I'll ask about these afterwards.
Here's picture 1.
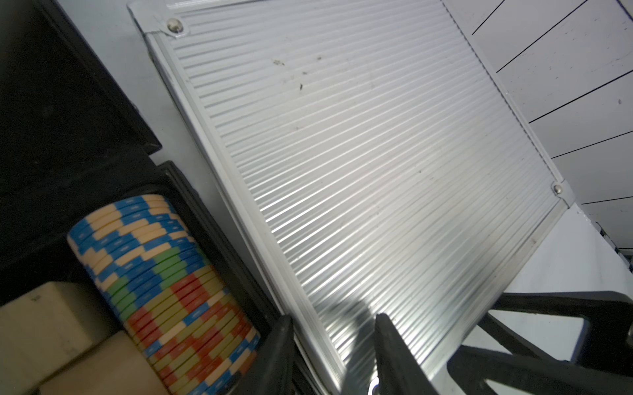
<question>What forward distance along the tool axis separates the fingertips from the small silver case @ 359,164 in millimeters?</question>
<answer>roughly 37 millimeters</answer>
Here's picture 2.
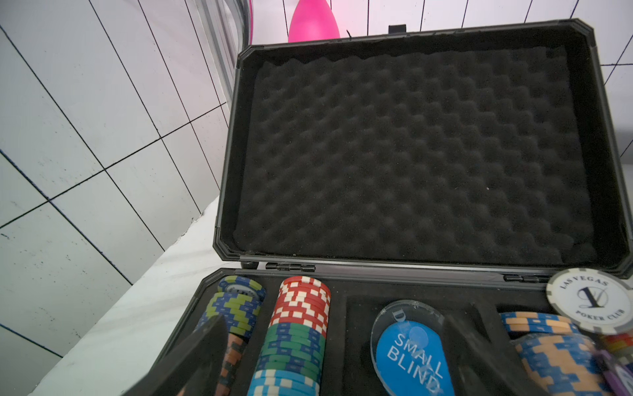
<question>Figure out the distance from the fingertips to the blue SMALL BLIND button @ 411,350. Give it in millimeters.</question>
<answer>roughly 76 millimeters</answer>
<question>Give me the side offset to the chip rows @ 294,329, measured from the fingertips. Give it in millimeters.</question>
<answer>left: 17 millimeters</answer>
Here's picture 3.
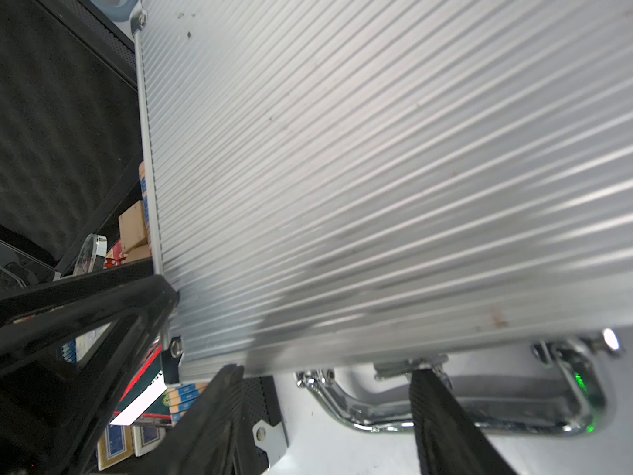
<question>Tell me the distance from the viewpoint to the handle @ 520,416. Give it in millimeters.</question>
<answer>roughly 101 millimeters</answer>
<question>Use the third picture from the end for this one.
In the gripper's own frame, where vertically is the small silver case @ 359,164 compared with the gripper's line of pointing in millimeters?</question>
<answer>up: 54 millimeters</answer>
